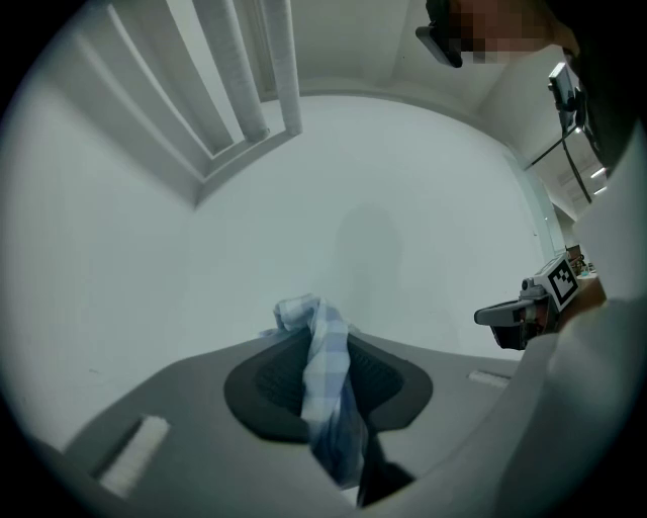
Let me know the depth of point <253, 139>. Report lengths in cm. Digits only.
70.6
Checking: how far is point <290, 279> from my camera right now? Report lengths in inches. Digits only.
21.5
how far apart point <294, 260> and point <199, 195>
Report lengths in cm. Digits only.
65.8
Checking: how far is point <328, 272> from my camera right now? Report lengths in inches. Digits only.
21.7
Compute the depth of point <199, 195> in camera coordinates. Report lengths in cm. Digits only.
65.1
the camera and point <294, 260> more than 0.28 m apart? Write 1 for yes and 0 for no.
1
